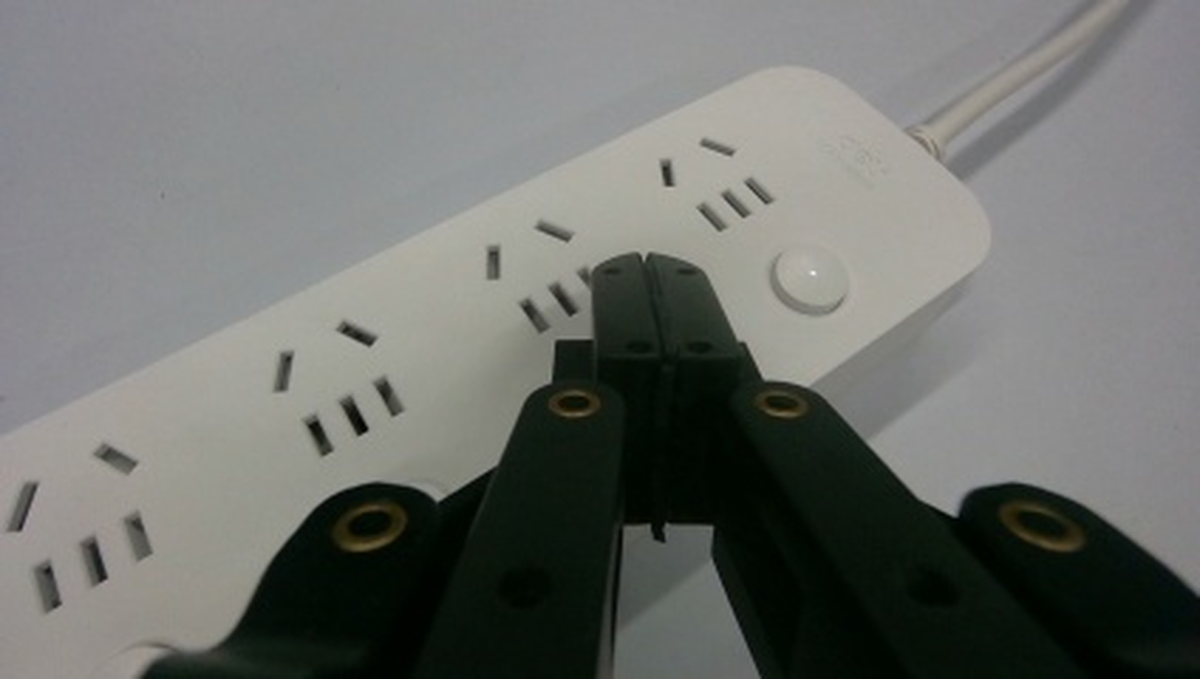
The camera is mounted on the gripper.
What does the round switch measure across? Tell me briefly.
1.5 cm, roughly.

